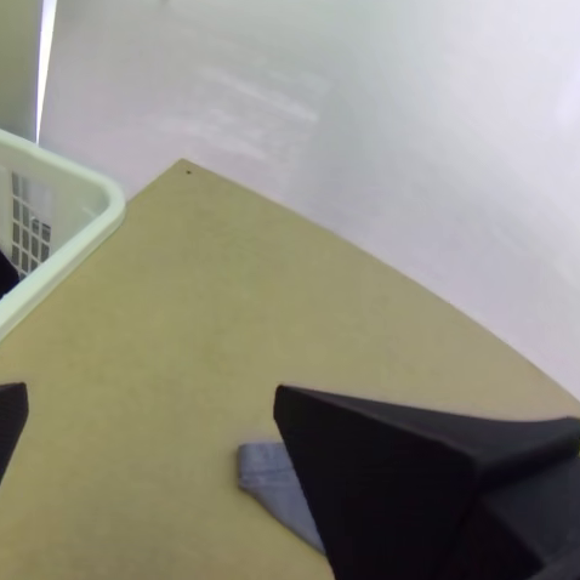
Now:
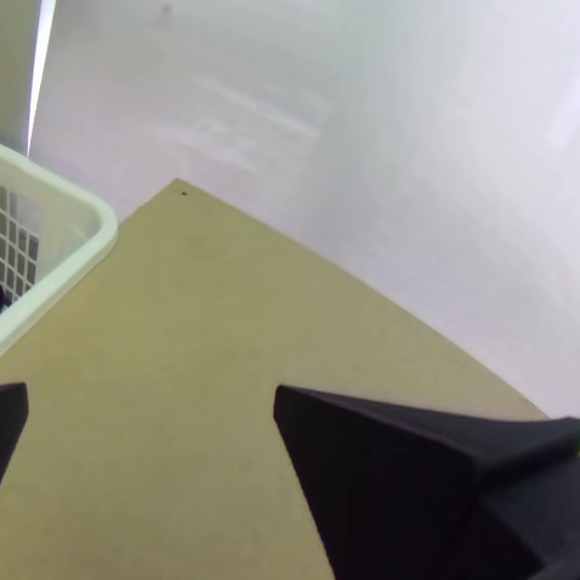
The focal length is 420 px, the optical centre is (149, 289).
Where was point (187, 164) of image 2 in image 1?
[191, 146]
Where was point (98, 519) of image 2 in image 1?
[111, 477]
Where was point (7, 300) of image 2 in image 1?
[18, 282]
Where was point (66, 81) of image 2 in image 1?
[72, 72]
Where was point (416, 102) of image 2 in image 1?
[411, 77]
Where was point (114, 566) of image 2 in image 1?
[126, 521]
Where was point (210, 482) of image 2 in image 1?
[218, 441]
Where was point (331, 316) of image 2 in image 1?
[334, 285]
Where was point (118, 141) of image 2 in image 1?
[125, 127]
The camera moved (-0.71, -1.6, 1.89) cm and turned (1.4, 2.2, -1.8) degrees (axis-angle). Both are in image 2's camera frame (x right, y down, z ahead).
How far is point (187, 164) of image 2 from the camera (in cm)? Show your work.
Match in image 1: (191, 146)
Lens distortion: too large to triangulate
Estimated depth ≈ 64.7 cm
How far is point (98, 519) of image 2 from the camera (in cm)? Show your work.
Match in image 1: (111, 477)
Lens distortion: too large to triangulate
Estimated depth ≈ 23.8 cm
